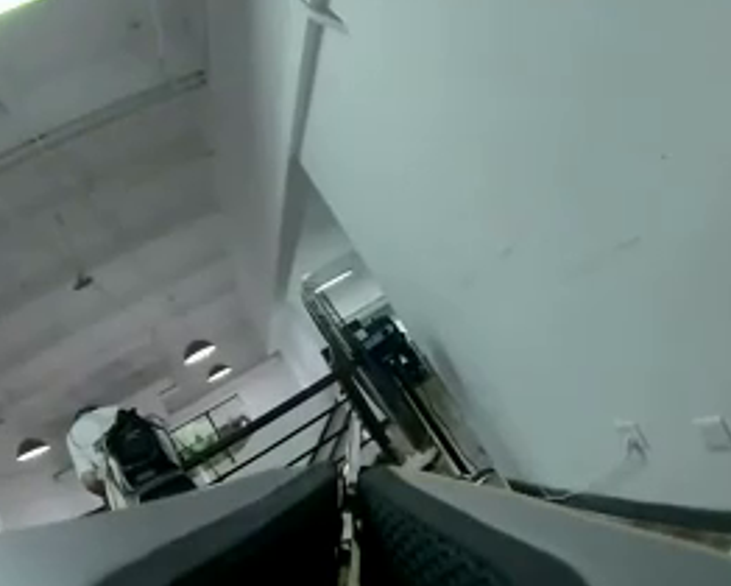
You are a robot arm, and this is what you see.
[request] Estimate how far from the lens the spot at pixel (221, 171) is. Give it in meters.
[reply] Approx. 3.729 meters.
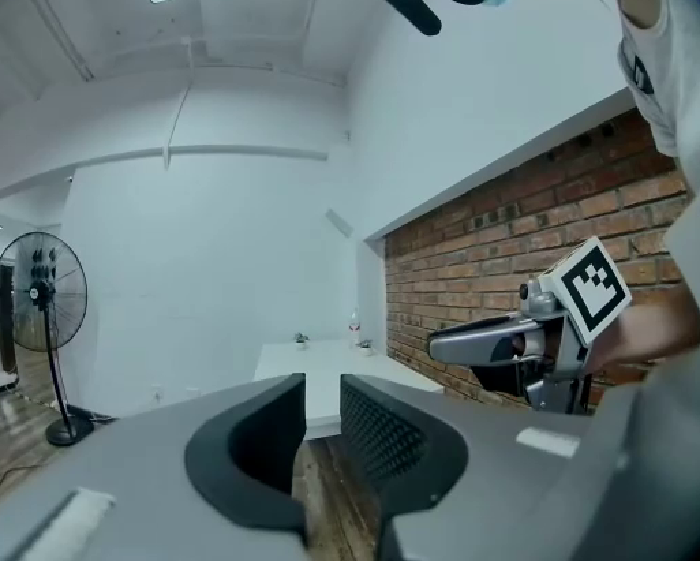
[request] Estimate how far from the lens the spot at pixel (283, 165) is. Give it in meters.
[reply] Approx. 1.340 meters.
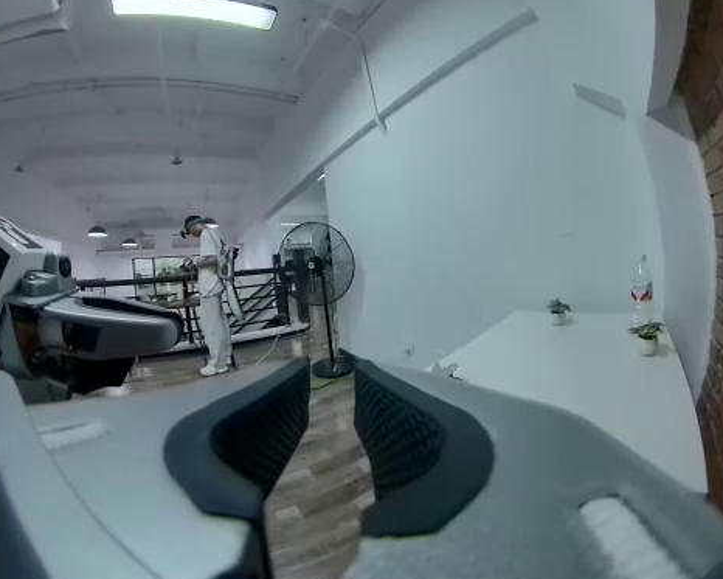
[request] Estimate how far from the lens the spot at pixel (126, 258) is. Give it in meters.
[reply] Approx. 4.009 meters.
